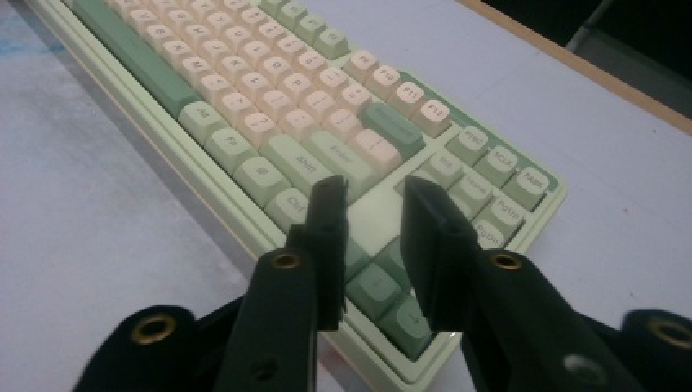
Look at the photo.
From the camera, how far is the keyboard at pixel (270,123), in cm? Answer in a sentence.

Along the camera's viewing axis, the keyboard at pixel (270,123) is 18.2 centimeters out.

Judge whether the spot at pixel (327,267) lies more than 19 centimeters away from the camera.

No.

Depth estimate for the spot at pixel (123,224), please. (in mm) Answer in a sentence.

The camera is separated from the spot at pixel (123,224) by 163 millimeters.

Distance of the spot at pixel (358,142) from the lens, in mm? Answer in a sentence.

The camera is separated from the spot at pixel (358,142) by 184 millimeters.

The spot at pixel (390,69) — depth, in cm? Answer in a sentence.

From the lens, the spot at pixel (390,69) is about 21.7 centimeters away.

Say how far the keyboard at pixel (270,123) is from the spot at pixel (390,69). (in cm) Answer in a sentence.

In the real scene, the keyboard at pixel (270,123) and the spot at pixel (390,69) are separated by 8.5 centimeters, point to point.

